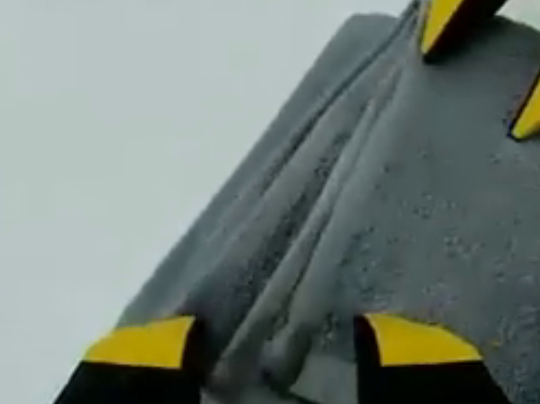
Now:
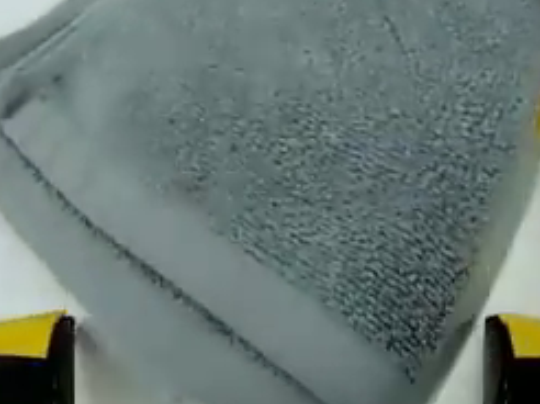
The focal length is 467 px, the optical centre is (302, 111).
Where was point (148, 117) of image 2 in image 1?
moved
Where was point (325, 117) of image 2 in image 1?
moved
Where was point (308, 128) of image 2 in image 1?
moved
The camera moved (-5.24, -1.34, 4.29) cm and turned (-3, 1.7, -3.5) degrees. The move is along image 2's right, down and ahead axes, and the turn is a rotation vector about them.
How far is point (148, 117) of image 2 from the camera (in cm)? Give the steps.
Same point in image 1: it moved, so can't triangulate
Depth by eye ≈ 12.0 cm
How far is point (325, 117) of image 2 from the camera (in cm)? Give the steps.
Same point in image 1: it moved, so can't triangulate
Depth by eye ≈ 11.8 cm
